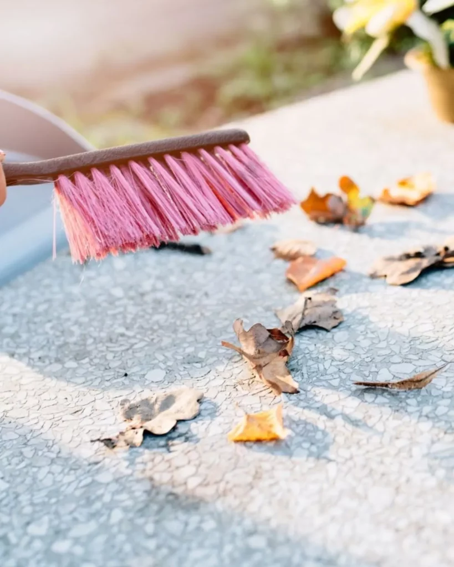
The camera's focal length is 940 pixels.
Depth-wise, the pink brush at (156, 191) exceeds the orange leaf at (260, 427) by 9.9 centimetres.
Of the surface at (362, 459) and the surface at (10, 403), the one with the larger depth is the surface at (10, 403).
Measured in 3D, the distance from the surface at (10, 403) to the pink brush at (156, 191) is 19.1 centimetres.
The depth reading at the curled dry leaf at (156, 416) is 64.5 centimetres.
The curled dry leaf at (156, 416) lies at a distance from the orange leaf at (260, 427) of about 7.6 centimetres.
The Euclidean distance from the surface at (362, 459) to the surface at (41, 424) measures 22.6 centimetres.
